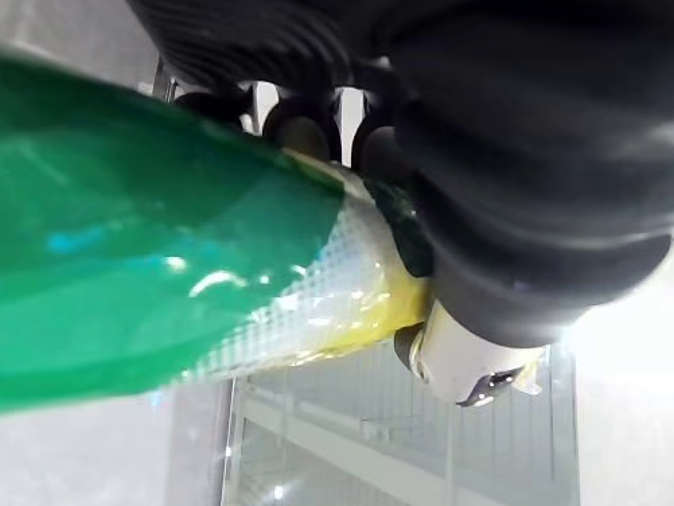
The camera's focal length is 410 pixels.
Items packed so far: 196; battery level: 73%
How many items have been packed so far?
So far, 196 items have been packed.
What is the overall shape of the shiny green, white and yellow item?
It is long and roughly tube-shaped, narrowing towards the gripper.
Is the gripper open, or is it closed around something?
Closed around an item
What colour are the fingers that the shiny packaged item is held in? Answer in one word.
Black
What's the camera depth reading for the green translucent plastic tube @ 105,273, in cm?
4.9 centimetres
